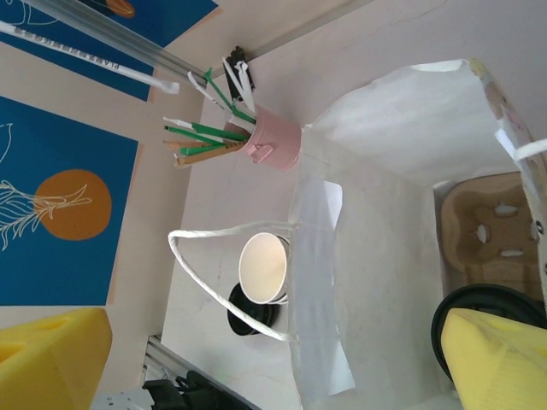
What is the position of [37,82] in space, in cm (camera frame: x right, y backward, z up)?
(-49.8, -70.5, 26.0)

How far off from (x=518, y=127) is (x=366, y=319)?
17.6cm

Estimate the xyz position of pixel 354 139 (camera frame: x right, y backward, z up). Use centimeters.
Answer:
(6.3, -25.8, 5.0)

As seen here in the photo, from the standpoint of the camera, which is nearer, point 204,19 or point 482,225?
point 482,225

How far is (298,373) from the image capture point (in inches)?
8.13

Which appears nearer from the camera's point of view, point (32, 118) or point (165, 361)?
point (32, 118)

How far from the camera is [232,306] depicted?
221mm

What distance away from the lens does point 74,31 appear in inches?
29.75

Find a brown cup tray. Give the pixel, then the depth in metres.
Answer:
(487,225), 0.372 metres

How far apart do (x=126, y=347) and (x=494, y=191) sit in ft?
2.788

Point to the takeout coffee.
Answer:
(440, 328)

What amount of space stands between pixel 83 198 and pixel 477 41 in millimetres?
797

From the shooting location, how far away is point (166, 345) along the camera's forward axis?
0.808m

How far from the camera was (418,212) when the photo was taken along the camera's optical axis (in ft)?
1.166

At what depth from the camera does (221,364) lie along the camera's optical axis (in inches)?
25.55

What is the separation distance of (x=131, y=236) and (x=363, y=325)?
0.716 m

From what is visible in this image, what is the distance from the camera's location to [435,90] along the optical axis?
19.6 cm

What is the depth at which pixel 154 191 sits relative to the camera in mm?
884

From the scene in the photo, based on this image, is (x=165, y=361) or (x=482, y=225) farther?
(x=165, y=361)
